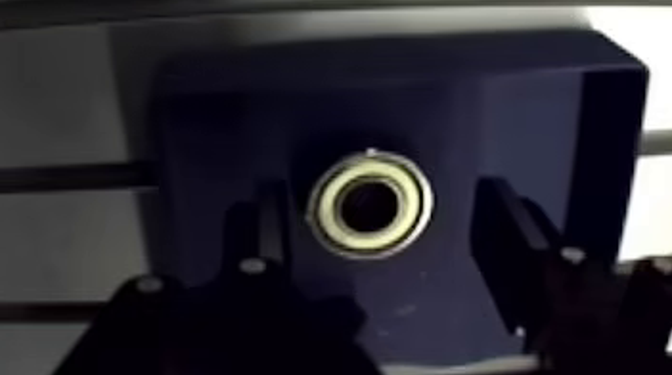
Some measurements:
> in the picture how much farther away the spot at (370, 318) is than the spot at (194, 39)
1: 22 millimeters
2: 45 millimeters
2
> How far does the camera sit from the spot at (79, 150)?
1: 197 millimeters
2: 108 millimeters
1
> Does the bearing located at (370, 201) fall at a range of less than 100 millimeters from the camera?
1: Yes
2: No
2
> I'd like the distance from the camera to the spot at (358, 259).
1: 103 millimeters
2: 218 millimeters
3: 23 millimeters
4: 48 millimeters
2
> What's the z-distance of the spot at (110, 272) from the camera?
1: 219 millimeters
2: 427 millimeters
1
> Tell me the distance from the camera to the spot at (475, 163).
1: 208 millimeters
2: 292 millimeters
1
